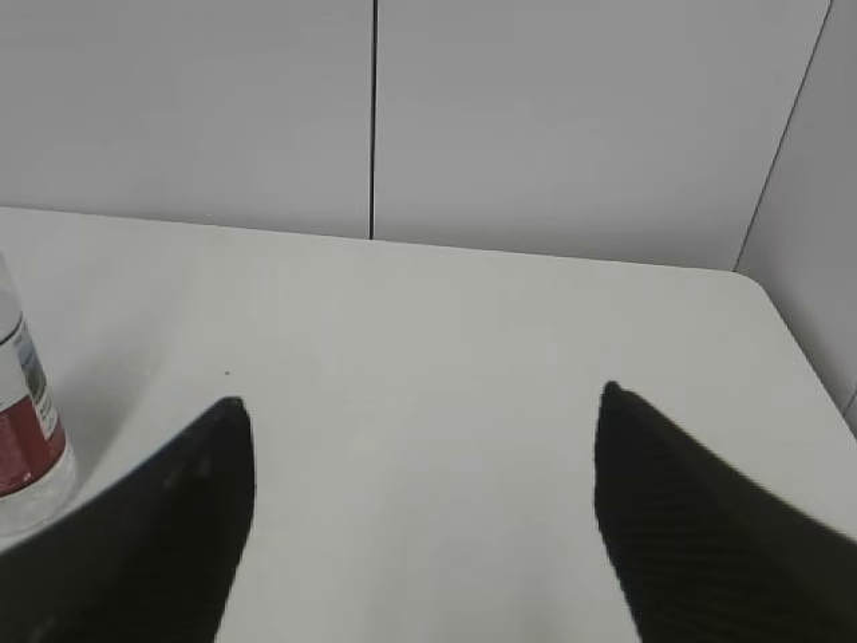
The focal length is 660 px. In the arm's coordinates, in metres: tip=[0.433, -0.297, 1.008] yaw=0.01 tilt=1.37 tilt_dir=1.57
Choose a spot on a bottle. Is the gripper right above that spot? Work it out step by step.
Bottle: at (24, 429)
Spot straight below the gripper: below the picture
Gap right in the picture: about -0.186 m
Gap up in the picture: about 0.152 m
Picture right, in the arm's axes = (cos(yaw), sin(yaw)) = (cos(0.01), sin(0.01)) = (1.000, 0.010)
Picture up, in the arm's axes = (-sin(yaw), cos(yaw)) = (-0.010, 1.000)
Move = gap right * picture right + gap up * picture up = -0.186 * (1.000, 0.010) + 0.152 * (-0.010, 1.000) = (-0.188, 0.150) m
New position = tip + move = (0.433, -0.297) + (-0.188, 0.150) = (0.245, -0.147) m
Length of the move = sqrt((-0.188)^2 + 0.150^2) = 0.241 m
Lined up (within 0.02 m)? 0.241 >= 0.02, so no
